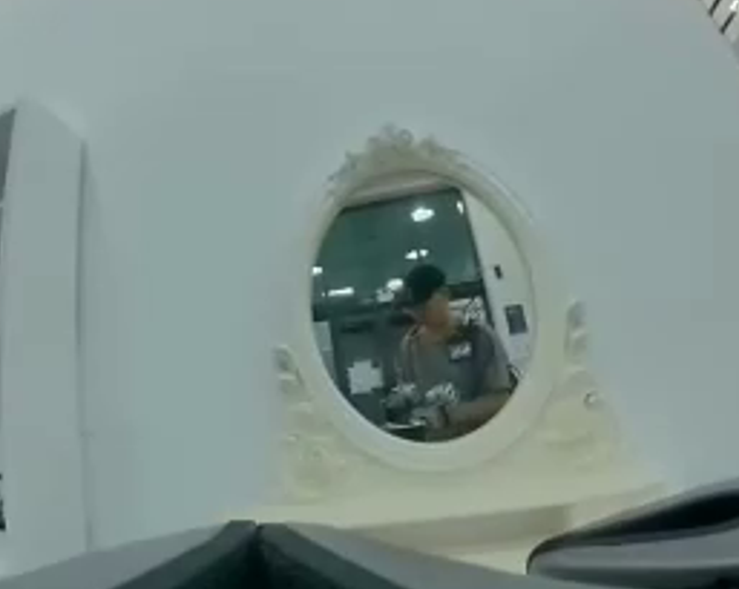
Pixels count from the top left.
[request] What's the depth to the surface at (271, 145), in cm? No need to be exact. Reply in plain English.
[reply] It's 101 centimetres away.
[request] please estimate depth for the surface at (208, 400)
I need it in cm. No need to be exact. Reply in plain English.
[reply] The camera is 88 centimetres from the surface at (208, 400).
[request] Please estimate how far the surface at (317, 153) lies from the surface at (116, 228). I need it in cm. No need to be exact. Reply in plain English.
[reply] Roughly 55 centimetres in a straight line.
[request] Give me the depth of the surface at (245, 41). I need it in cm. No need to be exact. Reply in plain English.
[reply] Maybe 110 centimetres.
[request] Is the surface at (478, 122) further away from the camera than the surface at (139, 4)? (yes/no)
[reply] no
